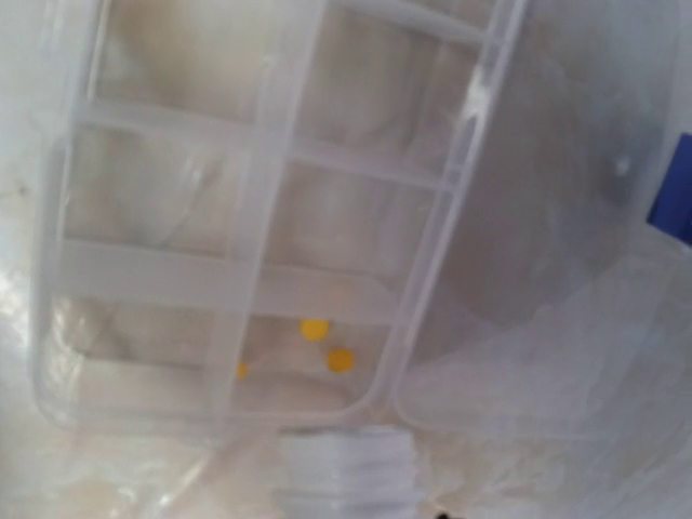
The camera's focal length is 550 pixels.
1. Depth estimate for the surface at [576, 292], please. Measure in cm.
Close to 14 cm.
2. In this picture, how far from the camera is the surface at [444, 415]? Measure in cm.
That's 14 cm.
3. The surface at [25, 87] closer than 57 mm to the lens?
no
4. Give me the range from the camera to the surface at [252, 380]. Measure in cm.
Depth: 11 cm.
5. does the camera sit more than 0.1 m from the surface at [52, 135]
no
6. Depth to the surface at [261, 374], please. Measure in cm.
Looks like 11 cm.
